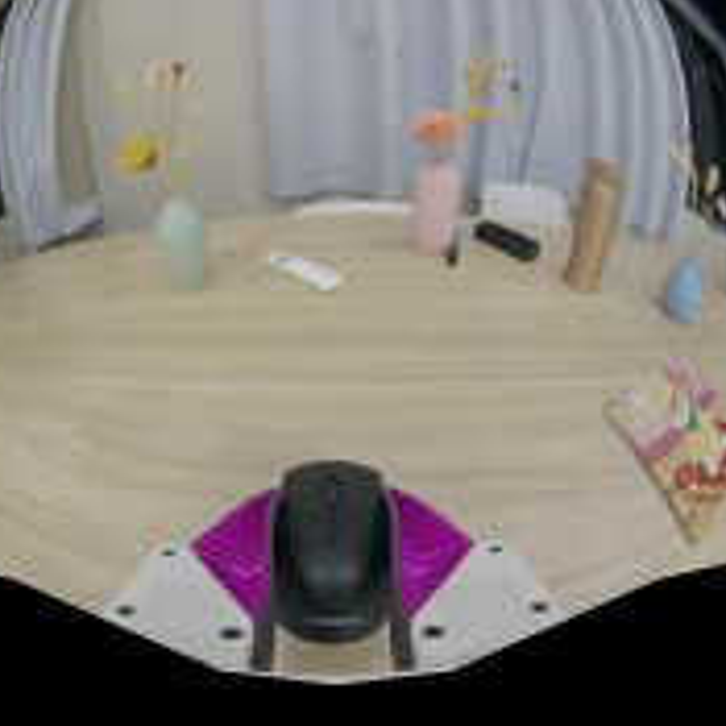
**does the spot at pixel (151, 587) sit further than 4.8 cm away from the lens
(Y/N)**
Y

**depth from camera for the spot at pixel (51, 188)
In cm, please. No need to be exact.**
Seen from the camera, the spot at pixel (51, 188) lies at a depth of 73 cm.

**I want the one farther from the camera, the spot at pixel (292, 578) or the spot at pixel (321, 250).**
Between the spot at pixel (292, 578) and the spot at pixel (321, 250), the more distant from the lens is the spot at pixel (321, 250).

**How far is the spot at pixel (491, 226) from me, looking through this camera in cm? No need to be exact.**
The estimated depth of the spot at pixel (491, 226) from the camera is 61 cm.

**In three-dimensional space, how far apart are the spot at pixel (379, 134) and the spot at pixel (51, 188) in cm? No need to be exact.**
Between the spot at pixel (379, 134) and the spot at pixel (51, 188), the distance is 107 cm.

**Give me the range from the camera to the spot at pixel (379, 134). In cm, please. No need to be exact.**
The spot at pixel (379, 134) lies at roughly 87 cm from the camera.

